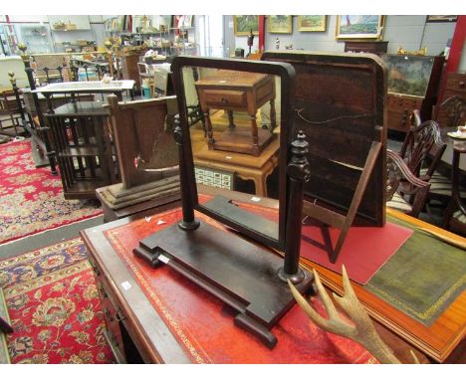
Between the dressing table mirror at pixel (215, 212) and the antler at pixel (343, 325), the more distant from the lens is the dressing table mirror.
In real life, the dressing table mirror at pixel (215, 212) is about 647 millimeters long.
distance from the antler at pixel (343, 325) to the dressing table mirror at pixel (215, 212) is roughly 427 millimeters
